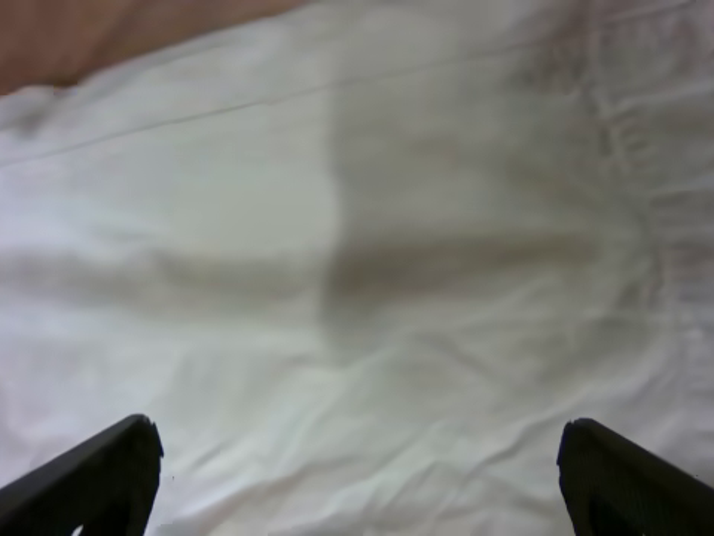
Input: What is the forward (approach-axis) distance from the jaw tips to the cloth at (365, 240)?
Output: approximately 10.2 cm
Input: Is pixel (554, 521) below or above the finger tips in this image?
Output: below
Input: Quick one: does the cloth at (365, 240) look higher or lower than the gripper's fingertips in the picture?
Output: higher
